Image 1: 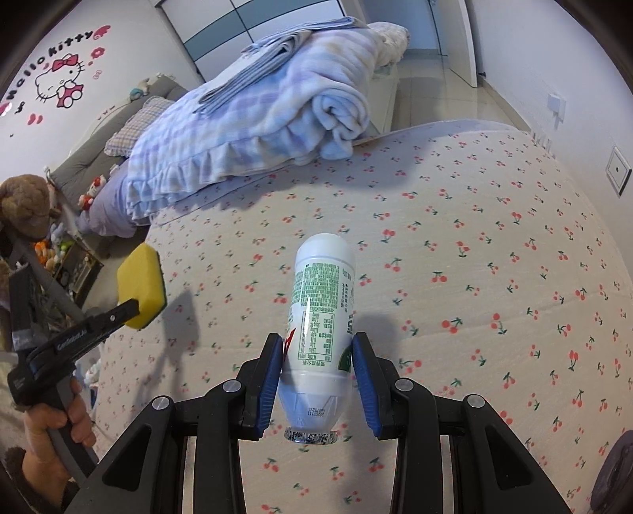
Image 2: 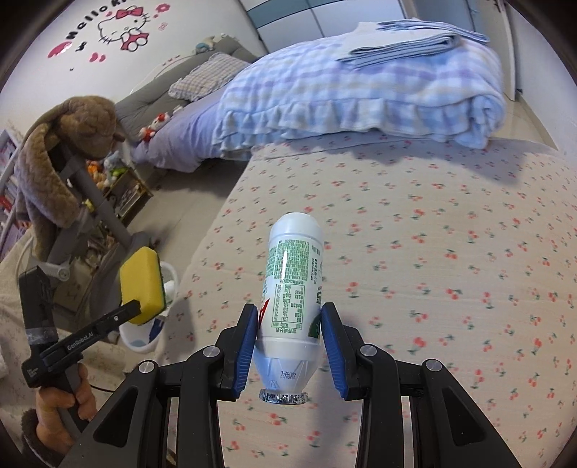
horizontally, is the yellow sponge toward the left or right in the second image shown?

left

